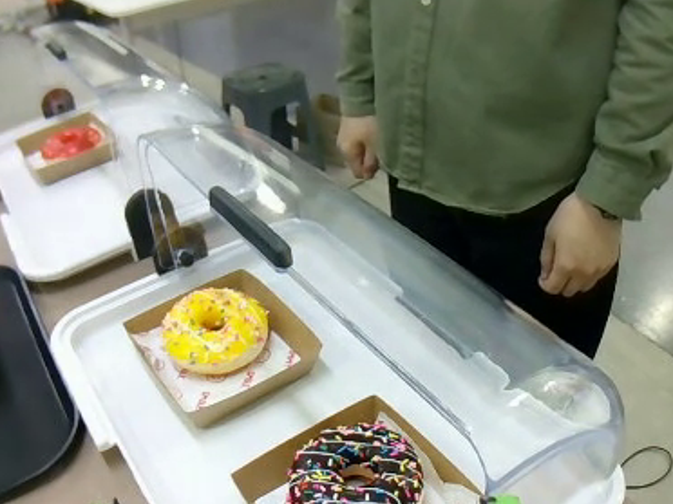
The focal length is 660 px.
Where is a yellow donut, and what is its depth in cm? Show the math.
Location: (218, 329)
Endpoints: (163, 332), (268, 332)
Size in the image = 268 - 163 = 105 px
Physical size ≈ 9.2 cm
Distance = focal length * physical size / size in the image = 660 * 9.2 / 105 = 57.8 cm
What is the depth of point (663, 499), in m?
1.29
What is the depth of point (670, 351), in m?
1.61
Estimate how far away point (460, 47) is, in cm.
58.8
